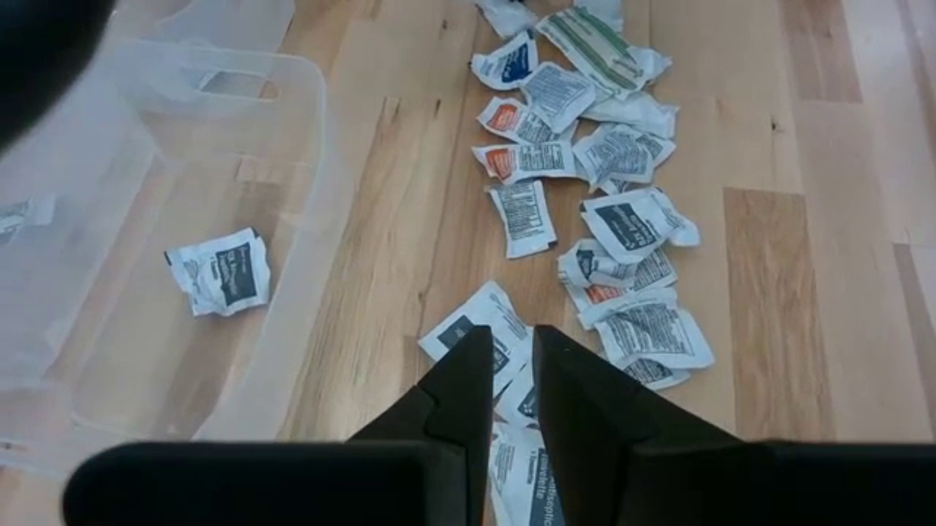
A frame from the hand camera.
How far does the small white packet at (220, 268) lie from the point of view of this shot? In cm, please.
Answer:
26.8
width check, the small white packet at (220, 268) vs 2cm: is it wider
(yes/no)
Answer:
Yes.
